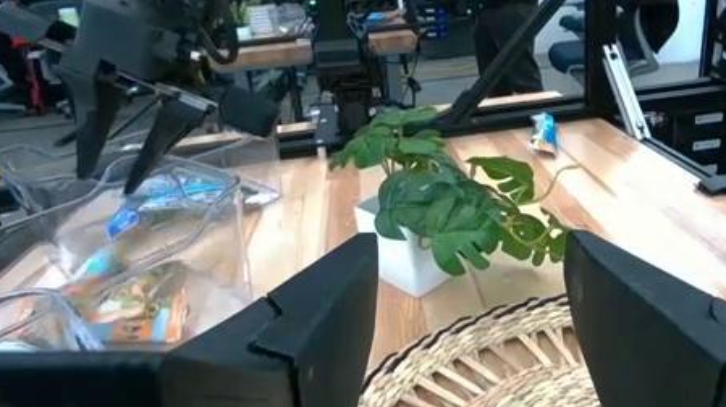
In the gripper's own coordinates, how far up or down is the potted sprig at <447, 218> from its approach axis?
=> Down 8.9 cm.
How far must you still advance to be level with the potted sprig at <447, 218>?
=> Approx. 20.5 cm.
